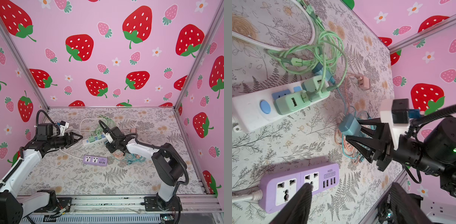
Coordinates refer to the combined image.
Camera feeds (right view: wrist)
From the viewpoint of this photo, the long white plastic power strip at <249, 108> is 18.4 centimeters away.
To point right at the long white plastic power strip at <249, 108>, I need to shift 15.2 centimeters left and 1.4 centimeters up.
